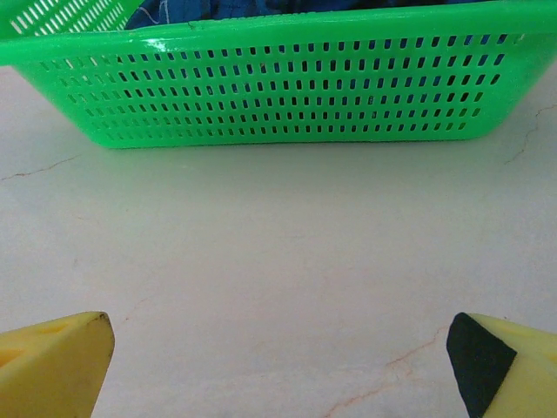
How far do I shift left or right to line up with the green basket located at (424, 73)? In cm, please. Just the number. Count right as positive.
7.4
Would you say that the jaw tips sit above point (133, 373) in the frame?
yes
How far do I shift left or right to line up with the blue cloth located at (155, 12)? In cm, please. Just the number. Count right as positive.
-10.4
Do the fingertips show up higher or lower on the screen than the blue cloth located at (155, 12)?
lower
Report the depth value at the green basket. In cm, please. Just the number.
17.5
